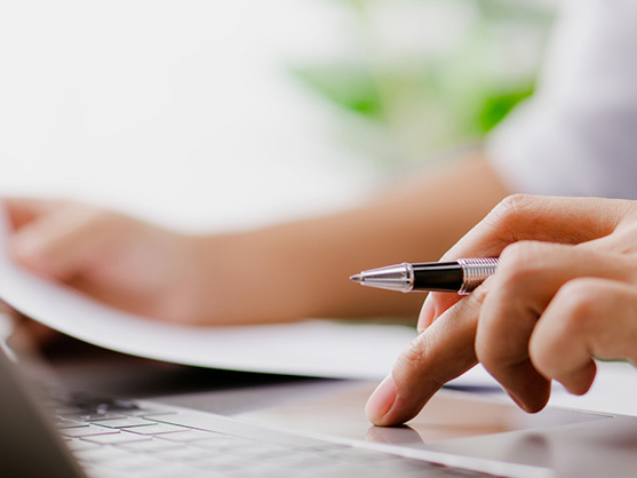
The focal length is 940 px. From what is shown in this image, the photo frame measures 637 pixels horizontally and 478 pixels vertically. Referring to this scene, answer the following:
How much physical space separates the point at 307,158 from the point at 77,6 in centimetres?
51

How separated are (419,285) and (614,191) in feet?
1.59

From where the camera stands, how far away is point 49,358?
57 centimetres

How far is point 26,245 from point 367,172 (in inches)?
47.7

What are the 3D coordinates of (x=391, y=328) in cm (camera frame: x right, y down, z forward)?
(5, 6, 59)

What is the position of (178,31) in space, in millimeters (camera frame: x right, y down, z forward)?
(-261, -390, 1776)

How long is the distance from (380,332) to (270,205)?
4.23 ft

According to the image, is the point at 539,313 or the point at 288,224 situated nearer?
the point at 539,313

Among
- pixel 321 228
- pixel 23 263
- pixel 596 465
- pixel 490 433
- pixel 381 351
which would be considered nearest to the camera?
pixel 596 465

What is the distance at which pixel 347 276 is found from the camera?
27.7 inches

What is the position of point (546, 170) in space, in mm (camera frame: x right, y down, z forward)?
(183, -55, 744)

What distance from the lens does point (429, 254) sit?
714 mm

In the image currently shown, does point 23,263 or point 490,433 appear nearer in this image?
point 490,433

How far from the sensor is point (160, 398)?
0.37m

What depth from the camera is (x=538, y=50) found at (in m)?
1.65

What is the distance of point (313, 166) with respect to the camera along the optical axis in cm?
188

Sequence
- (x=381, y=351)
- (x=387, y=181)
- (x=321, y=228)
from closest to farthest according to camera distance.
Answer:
(x=381, y=351) < (x=321, y=228) < (x=387, y=181)

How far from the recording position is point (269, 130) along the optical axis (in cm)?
186

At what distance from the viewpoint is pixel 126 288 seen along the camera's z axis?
0.64m

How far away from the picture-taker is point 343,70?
1663 millimetres

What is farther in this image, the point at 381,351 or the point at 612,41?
the point at 612,41

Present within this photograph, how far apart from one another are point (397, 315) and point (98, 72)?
1.17 meters

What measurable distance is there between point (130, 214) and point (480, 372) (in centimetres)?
35
